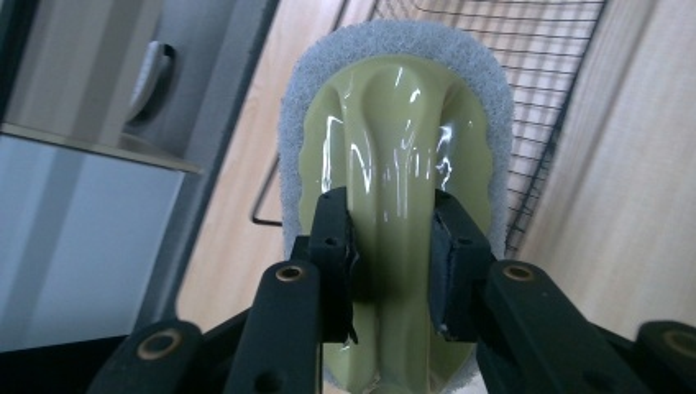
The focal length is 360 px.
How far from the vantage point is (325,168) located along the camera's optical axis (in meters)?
0.110

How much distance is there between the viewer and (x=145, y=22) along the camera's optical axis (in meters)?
1.187

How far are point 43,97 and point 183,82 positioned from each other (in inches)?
26.97

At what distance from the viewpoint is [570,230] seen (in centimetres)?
24.3

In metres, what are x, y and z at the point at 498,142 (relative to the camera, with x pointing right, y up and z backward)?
(0.046, 0.017, -0.109)

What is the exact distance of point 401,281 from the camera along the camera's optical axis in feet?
0.290

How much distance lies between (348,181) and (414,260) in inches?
1.01

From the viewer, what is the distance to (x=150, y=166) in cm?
129.9

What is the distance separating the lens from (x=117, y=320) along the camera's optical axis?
4.444 feet

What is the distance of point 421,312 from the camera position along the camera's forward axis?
89mm

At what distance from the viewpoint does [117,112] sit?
3.910 feet

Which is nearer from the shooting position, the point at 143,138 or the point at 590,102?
the point at 590,102

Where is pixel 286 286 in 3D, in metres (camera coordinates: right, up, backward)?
(-0.012, -0.017, -0.067)

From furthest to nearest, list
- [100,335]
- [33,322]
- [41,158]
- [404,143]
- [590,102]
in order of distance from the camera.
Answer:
[100,335] > [33,322] > [41,158] > [590,102] > [404,143]

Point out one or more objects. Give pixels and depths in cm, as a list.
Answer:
- scrubber (394,123): 8.9 cm
- basket (534,74): 26.7 cm

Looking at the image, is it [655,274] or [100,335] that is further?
[100,335]

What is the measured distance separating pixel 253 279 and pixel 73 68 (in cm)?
109.9

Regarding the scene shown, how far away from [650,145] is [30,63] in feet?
4.471
